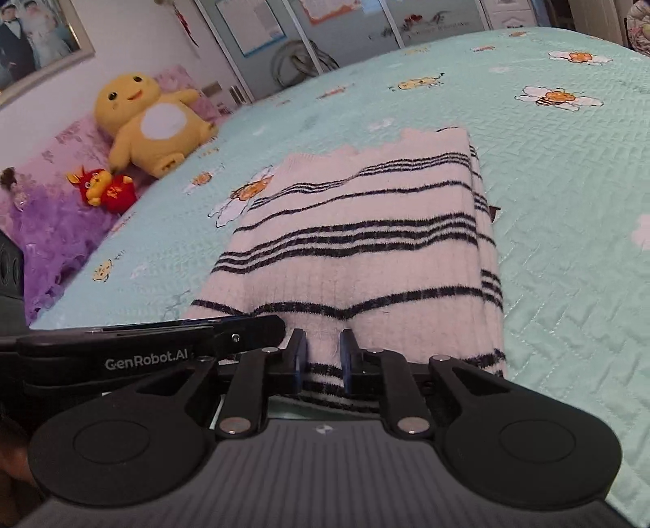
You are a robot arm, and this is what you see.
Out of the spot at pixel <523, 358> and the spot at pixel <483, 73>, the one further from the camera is the spot at pixel <483, 73>.
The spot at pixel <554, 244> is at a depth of 17.0 centimetres.
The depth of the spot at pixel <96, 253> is 75.3 centimetres.
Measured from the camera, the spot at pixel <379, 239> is 17.6 centimetres away.
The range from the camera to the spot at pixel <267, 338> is 15.1 centimetres.
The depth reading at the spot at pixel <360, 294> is 15.7 centimetres.
